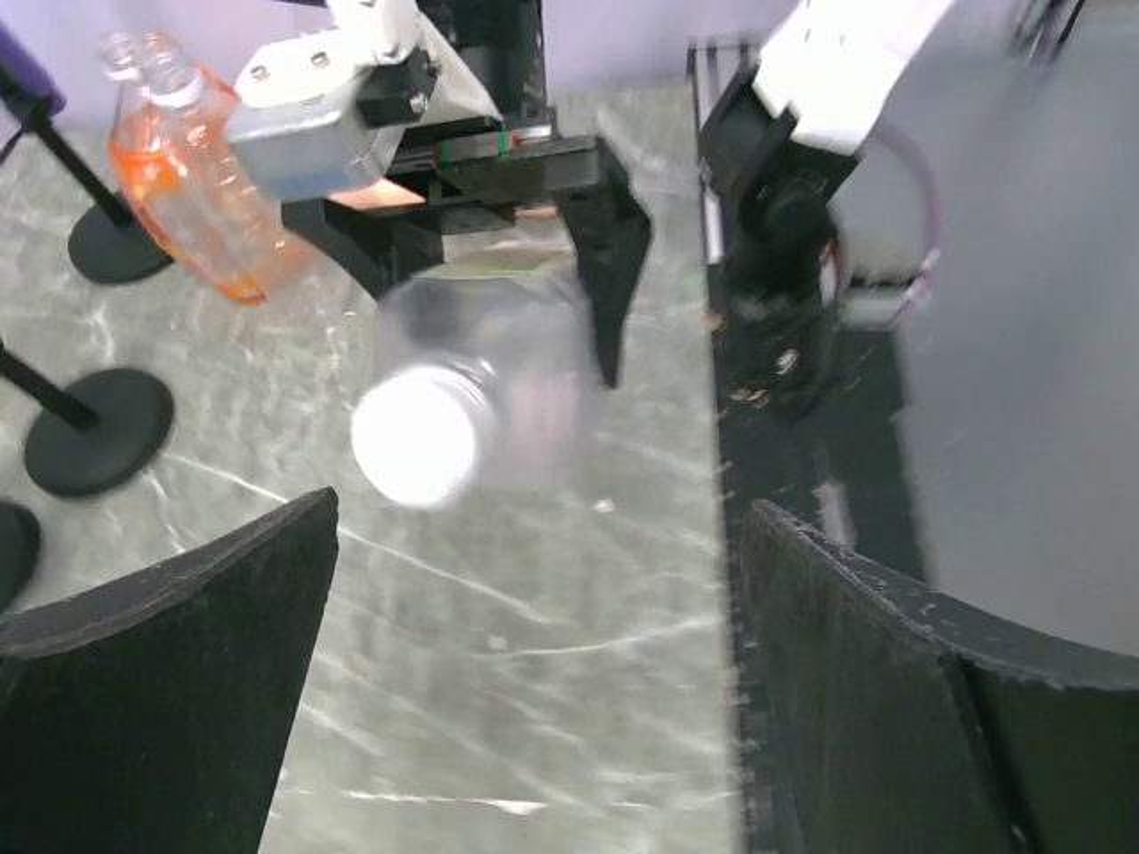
Would a robot that believes the bottle at [216, 214] is further right than the white cap at [424, 422] in this view be mistaken?
Yes.
After rotating the photo 90 degrees counterclockwise, is the bottle at [216, 214] lower or higher than the white cap at [424, 422]?
Lower.
